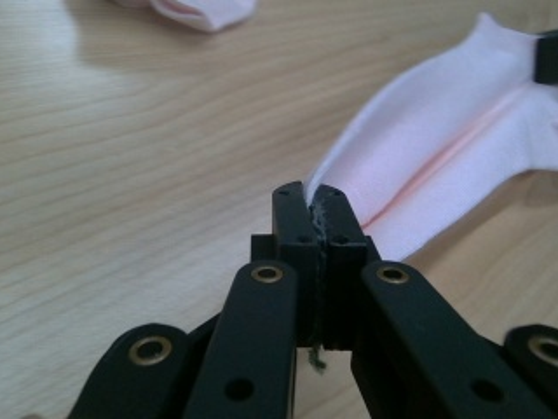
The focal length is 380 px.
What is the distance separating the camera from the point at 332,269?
0.262 ft

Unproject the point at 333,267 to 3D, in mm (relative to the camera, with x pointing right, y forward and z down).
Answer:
(11, 80, 12)

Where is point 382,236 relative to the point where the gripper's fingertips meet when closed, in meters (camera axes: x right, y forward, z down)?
(0.031, 0.026, 0.002)

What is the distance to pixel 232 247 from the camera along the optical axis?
0.133 metres

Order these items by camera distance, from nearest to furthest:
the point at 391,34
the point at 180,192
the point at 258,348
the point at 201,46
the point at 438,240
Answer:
the point at 258,348
the point at 180,192
the point at 438,240
the point at 201,46
the point at 391,34

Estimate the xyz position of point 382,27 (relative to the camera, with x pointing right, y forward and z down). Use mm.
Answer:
(67, 247, -119)

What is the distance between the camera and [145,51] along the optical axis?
0.170 meters

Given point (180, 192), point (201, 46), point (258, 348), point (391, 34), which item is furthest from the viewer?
point (391, 34)

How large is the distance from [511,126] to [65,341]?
0.669 feet

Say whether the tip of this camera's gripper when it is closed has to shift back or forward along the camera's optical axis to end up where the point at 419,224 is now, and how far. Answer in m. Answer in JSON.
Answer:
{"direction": "forward", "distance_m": 0.035}

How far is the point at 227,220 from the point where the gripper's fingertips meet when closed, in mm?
35

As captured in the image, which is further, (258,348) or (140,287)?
(140,287)

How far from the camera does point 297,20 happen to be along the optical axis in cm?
22.1

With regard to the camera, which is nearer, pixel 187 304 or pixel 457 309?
pixel 187 304

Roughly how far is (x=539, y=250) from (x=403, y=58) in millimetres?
133

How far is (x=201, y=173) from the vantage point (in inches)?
5.70

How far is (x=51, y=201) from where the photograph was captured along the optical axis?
0.121m

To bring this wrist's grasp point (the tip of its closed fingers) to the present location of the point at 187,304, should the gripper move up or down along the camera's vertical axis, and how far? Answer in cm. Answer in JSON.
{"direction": "down", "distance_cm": 2.2}

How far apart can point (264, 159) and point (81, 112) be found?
0.073m

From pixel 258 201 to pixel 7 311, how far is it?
8.6 cm

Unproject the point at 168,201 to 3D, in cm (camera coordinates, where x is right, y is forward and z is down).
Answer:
(-4.0, 13.4, -0.3)

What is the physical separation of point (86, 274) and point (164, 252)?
2.4 centimetres

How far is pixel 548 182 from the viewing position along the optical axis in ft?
0.690

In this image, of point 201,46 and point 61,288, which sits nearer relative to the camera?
point 61,288

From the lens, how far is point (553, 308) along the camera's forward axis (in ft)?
0.533

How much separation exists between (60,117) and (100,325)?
81 millimetres

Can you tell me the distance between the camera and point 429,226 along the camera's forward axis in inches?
5.94
